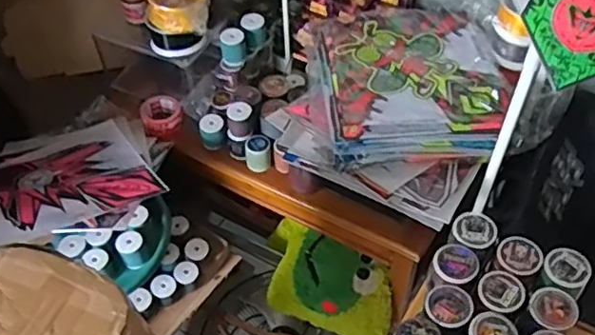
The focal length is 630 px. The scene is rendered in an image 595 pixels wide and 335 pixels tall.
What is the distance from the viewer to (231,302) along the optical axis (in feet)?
5.604

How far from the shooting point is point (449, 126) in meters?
1.280

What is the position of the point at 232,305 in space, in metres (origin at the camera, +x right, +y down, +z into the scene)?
(-0.180, 0.384, 1.708)

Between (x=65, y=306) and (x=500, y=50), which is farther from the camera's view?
(x=500, y=50)

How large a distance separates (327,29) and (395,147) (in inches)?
14.51

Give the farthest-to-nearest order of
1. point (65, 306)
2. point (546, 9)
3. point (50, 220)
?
point (50, 220) → point (546, 9) → point (65, 306)

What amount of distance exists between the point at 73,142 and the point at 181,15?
40.5cm

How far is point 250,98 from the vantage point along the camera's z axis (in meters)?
1.483

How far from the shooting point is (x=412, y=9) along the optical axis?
60.29 inches

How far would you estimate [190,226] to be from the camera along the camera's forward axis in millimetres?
1523

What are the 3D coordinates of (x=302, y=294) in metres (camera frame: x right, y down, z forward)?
(0.013, 0.307, 1.489)

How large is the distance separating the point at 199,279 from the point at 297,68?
0.607m

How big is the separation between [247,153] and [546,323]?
881mm

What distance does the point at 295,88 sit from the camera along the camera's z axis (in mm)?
1532

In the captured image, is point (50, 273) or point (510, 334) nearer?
point (510, 334)

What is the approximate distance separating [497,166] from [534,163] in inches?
5.71

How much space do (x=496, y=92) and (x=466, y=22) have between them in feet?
0.696

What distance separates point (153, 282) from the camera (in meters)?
1.398

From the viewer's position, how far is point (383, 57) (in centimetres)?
138.9

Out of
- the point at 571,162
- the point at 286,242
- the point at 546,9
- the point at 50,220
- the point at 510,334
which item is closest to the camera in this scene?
the point at 510,334

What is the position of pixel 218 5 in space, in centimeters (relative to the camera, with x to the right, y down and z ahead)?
(-22.9, -46.1, 189.1)

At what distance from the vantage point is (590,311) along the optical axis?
1413 mm

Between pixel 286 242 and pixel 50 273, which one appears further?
pixel 286 242
